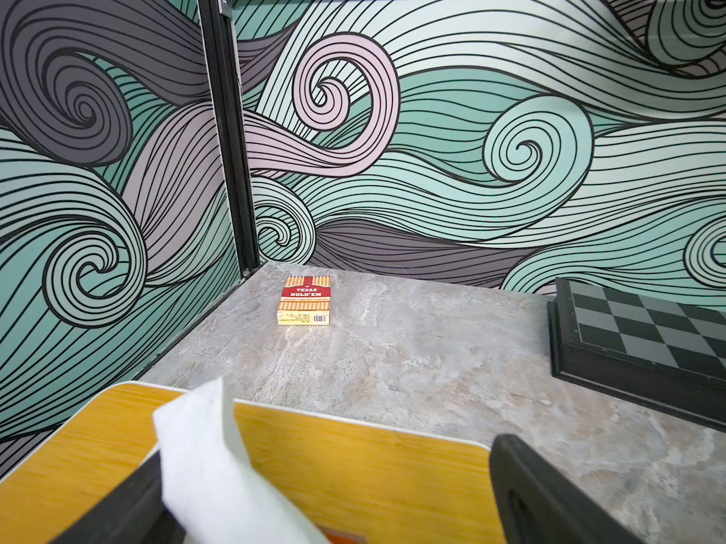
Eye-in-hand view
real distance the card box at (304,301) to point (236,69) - 34.4 centimetres
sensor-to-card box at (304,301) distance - 39.1 centimetres
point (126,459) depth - 12.5 centimetres
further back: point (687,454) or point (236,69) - point (236,69)
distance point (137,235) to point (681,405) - 56.1 centimetres
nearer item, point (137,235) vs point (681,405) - point (681,405)
